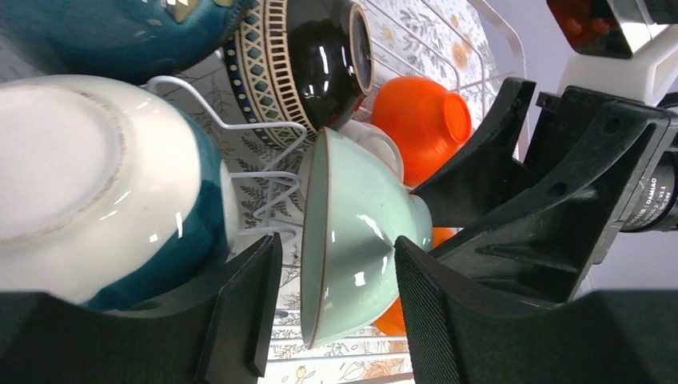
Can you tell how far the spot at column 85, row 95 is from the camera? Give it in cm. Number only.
11.4
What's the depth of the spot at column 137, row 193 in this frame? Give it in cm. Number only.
10.7
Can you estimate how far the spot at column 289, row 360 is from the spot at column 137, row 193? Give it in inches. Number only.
8.1
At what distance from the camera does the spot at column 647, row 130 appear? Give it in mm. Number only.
136
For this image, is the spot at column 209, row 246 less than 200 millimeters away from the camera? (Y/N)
Y
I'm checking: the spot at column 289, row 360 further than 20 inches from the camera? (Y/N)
N
